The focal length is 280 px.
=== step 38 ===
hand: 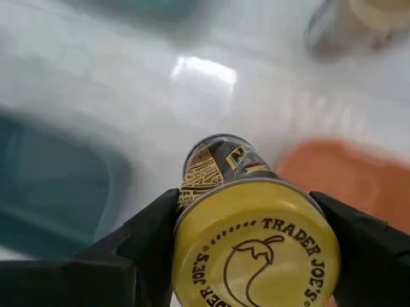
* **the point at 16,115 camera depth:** 0.33 m
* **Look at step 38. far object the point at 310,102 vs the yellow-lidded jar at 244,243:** the point at 310,102
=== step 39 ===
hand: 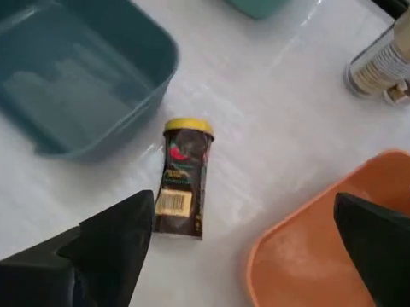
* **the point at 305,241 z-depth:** 0.29 m
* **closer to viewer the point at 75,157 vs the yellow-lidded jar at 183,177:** the point at 75,157
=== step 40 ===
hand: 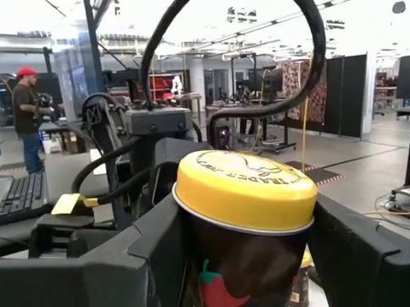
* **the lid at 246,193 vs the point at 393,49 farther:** the point at 393,49
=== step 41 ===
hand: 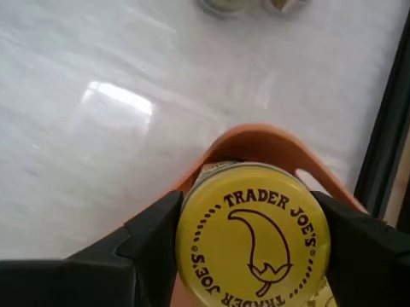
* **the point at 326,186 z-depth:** 0.14 m
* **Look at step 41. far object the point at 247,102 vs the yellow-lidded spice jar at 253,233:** the point at 247,102
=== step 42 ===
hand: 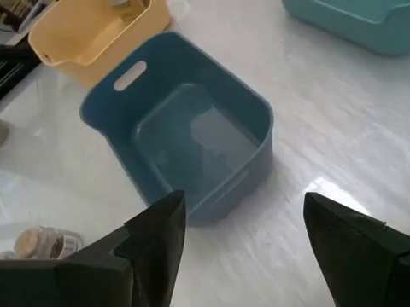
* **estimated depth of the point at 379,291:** 0.06 m
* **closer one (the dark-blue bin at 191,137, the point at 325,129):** the point at 325,129
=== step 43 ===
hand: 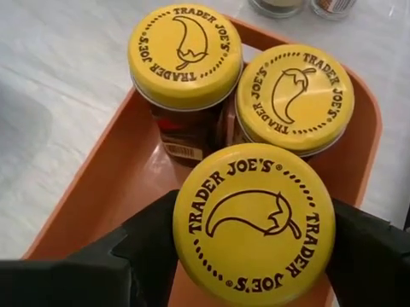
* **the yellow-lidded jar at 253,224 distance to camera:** 0.08 m
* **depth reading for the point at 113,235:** 0.07 m
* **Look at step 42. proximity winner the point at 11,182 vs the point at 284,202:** the point at 284,202
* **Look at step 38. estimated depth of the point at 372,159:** 0.29 m
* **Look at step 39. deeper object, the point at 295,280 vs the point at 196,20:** the point at 196,20
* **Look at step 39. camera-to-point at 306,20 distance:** 0.37 m
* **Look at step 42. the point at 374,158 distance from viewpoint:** 0.25 m
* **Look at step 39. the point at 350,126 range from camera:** 0.34 m
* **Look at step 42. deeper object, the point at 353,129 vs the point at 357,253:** the point at 353,129
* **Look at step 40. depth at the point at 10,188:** 1.07 m
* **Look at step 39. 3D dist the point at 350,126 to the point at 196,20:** 0.23 m
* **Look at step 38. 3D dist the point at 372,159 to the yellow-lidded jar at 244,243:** 0.28 m
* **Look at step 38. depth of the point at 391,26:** 0.18 m
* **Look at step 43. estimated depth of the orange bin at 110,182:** 0.19 m
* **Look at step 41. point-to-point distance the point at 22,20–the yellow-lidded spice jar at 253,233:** 0.21 m
